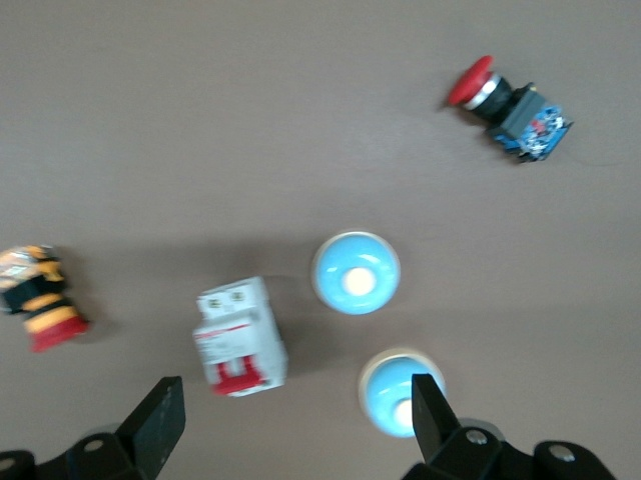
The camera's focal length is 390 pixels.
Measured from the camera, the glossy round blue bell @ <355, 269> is 0.264 m away.
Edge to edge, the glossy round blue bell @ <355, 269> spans 0.064 m.
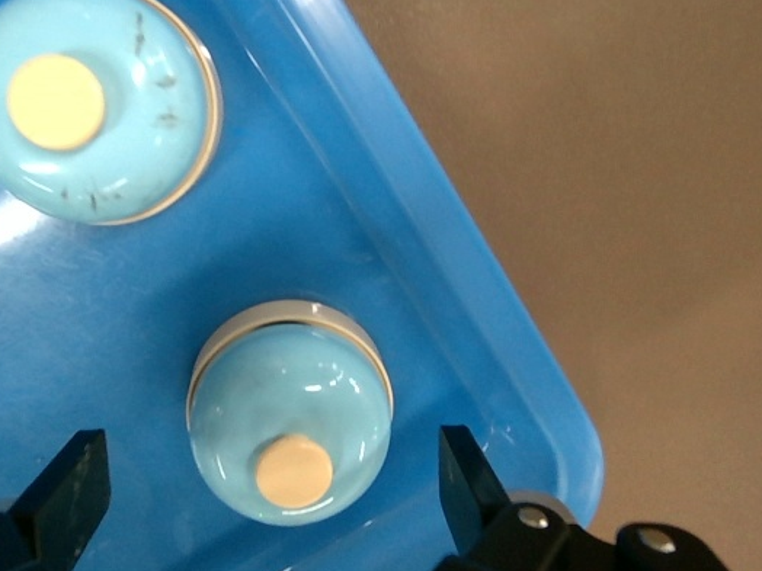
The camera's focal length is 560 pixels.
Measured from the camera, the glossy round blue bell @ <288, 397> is 0.148 m away.
